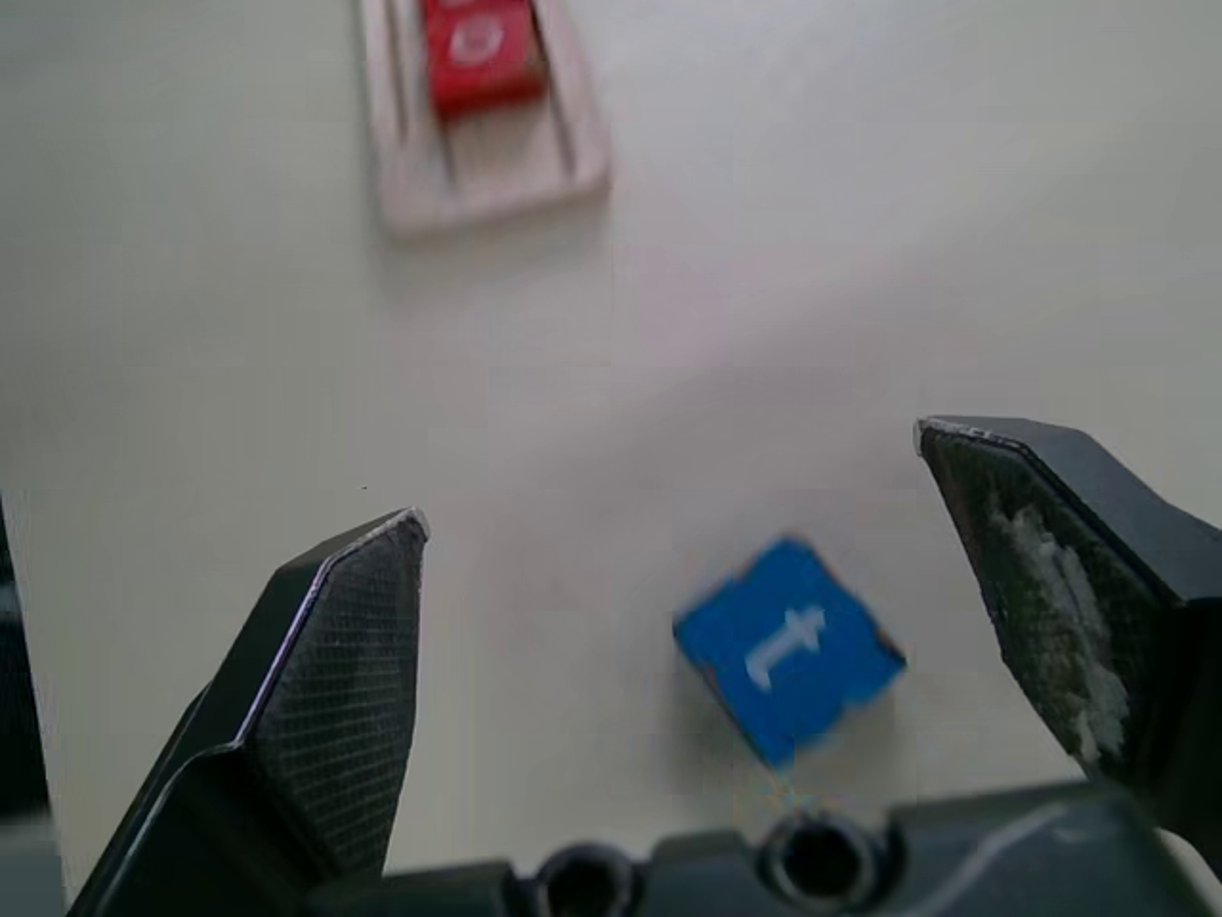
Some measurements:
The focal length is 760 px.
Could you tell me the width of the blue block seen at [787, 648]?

3.0 cm

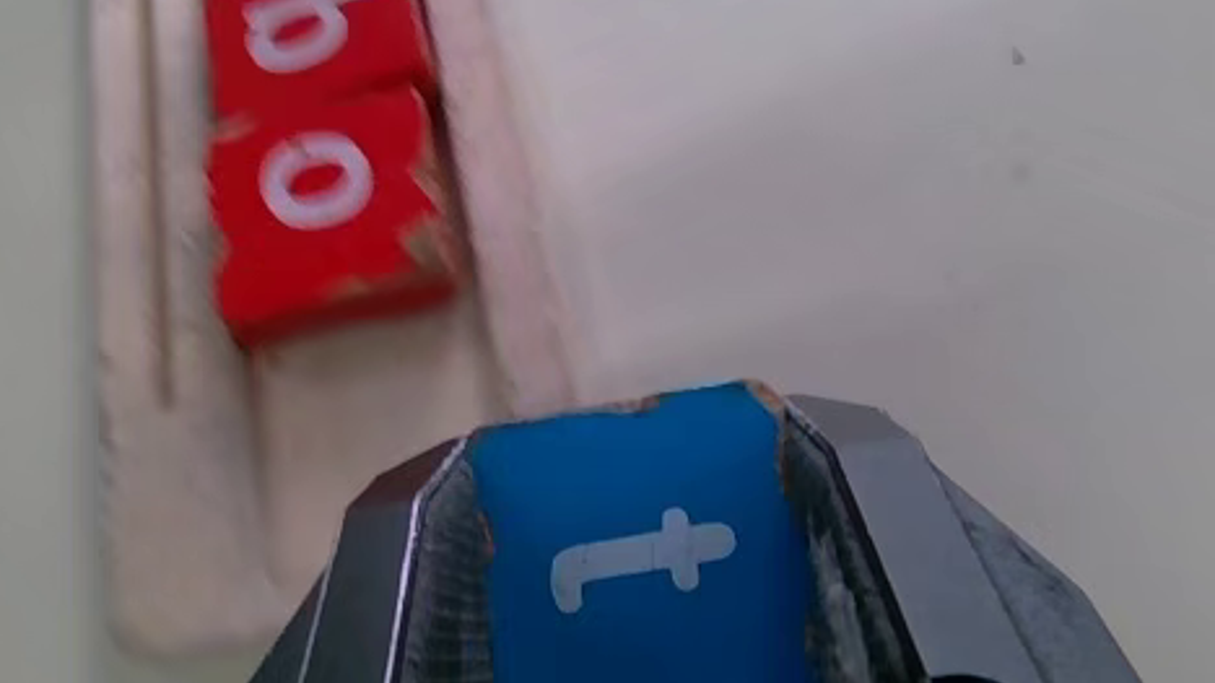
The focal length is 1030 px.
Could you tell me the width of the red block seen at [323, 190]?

2.8 cm

